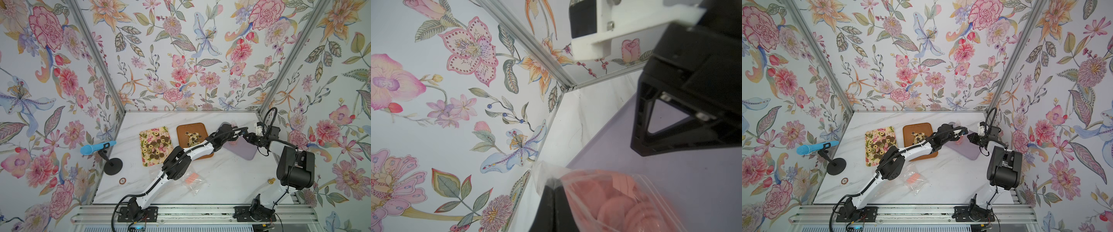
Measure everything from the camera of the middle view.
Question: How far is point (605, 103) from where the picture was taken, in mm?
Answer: Roughly 315 mm.

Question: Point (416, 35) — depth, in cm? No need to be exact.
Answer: It's about 30 cm away.

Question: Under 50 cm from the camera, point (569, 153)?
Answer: Yes

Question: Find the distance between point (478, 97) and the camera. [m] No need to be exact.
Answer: About 0.36 m from the camera.

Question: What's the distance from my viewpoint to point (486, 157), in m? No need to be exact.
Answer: 0.36 m or so.

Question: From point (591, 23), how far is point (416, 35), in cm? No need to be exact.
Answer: I get 41 cm.

